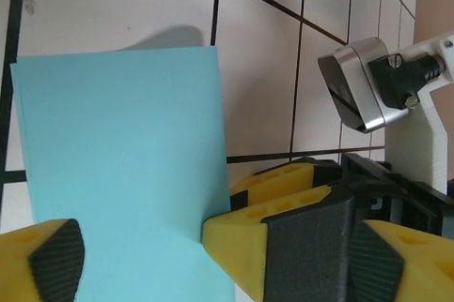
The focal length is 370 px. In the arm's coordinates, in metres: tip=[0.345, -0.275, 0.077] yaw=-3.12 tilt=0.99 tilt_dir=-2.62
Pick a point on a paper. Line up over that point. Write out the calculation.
Paper: pixel (124, 151)
Spot straight below the gripper: (68, 191)
Error right in the image: about 0.025 m
Error up in the image: about 0.011 m
Image right, in the arm's axes = (cos(yaw), sin(yaw)) = (cos(-3.12), sin(-3.12)) = (-1.000, -0.022)
Image up, in the arm's axes = (-sin(yaw), cos(yaw)) = (0.022, -1.000)
Move = error right * image right + error up * image up = 0.025 * (-1.000, -0.022) + 0.011 * (0.022, -1.000) = (-0.025, -0.012) m
New position = tip + move = (0.345, -0.275) + (-0.025, -0.012) = (0.320, -0.287) m
Length of the move = sqrt((-0.025)^2 + (-0.012)^2) = 0.028 m
Lined up already (within 0.02 m)? 0.028 >= 0.02, so no
